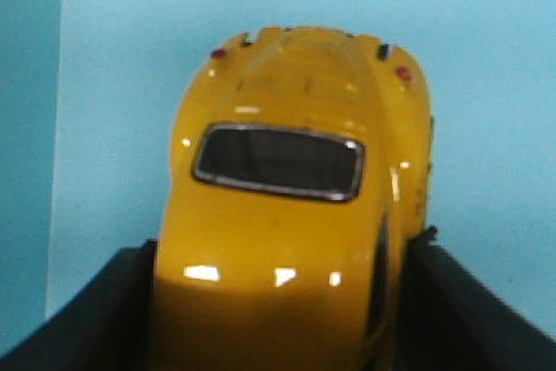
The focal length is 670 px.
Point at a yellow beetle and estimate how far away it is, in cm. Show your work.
Location: (300, 151)
Opposite edges: (159, 252), (397, 279)
Size in pixels = sqrt((397 - 159)^2 + (279 - 252)^2) = 240 px
True size ≈ 4.1 cm
Depth = focal length * true size / size in pixels = 670 * 4.1 / 240 = 11.4 cm
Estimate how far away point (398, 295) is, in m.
0.117
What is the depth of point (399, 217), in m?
0.118
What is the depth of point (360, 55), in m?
0.127
